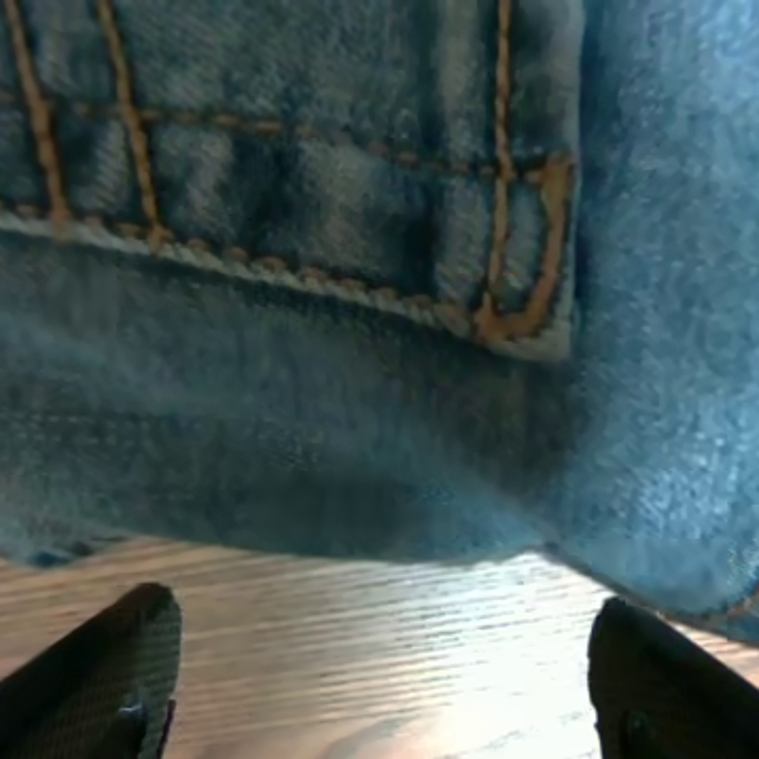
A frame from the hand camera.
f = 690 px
Question: Give the along-axis distance from the fingertip plane to the stitched denim at (410, 314). (Unit: cm) Leave out the unit.
Answer: 3.9

Question: side-to-side offset of the stitched denim at (410, 314) from fingertips
(Unit: cm) Leave out the unit. Positive means right.
Answer: 0.4

Question: image from the wrist: is it up or down to get on the stitched denim at (410, 314)
Answer: up

